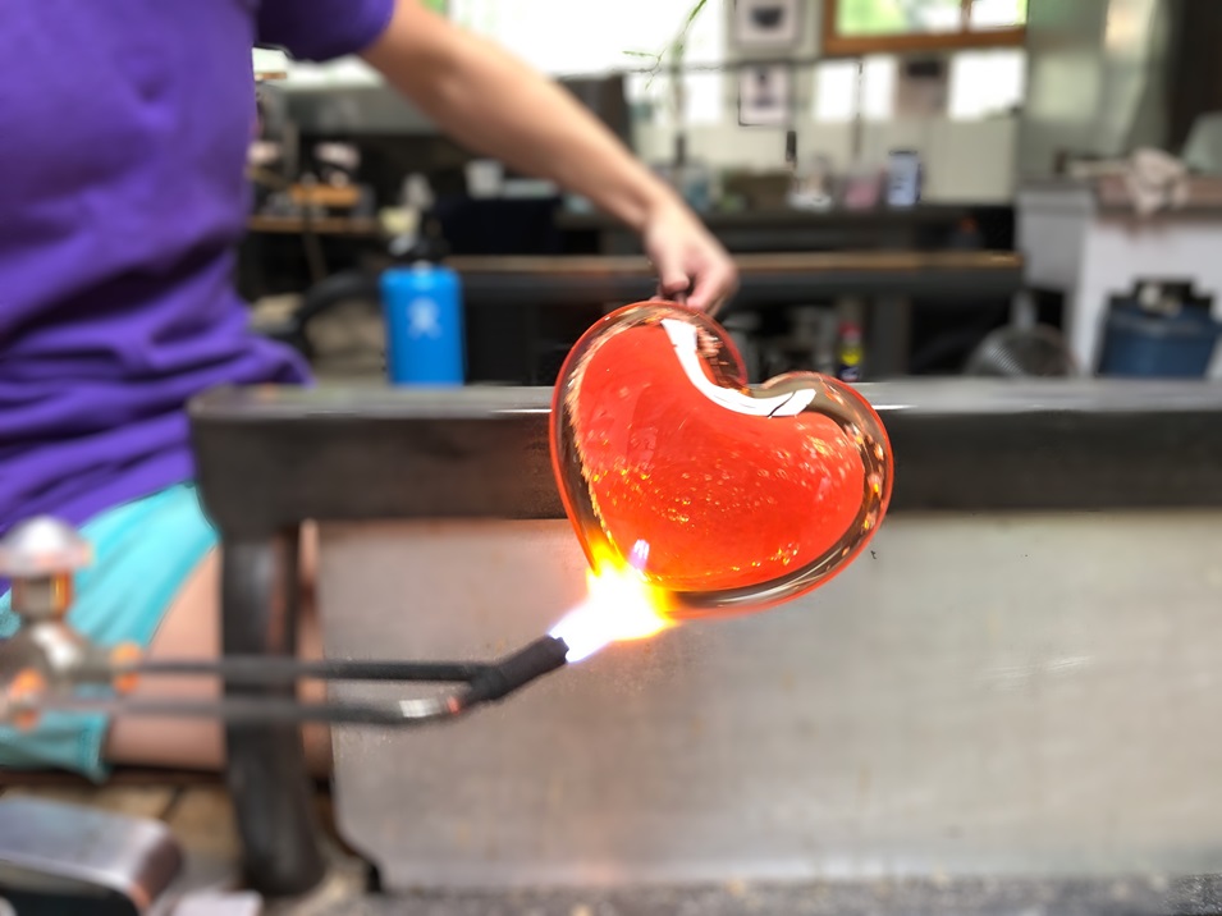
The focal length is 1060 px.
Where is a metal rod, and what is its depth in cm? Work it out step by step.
Pixel: (260, 711)
Edge pixels: (22, 708), (460, 711)
Apparent size = sqrt((460 - 22)**2 + (711 - 708)**2) = 438 px
Physical size ~ 19.4 cm
Distance = focal length * physical size / apparent size = 1060 * 19.4 / 438 = 46.9 cm
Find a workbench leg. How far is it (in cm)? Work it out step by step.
Pixel: (268, 746)
Edge pixels: (255, 539), (280, 894)
Apparent size = sqrt((280 - 255)**2 + (894 - 539)**2) = 356 px
Physical size ~ 24.3 cm
Distance = focal length * physical size / apparent size = 1060 * 24.3 / 356 = 72.4 cm
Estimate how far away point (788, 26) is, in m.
0.651
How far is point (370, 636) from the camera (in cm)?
68.7
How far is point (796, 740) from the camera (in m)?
0.982
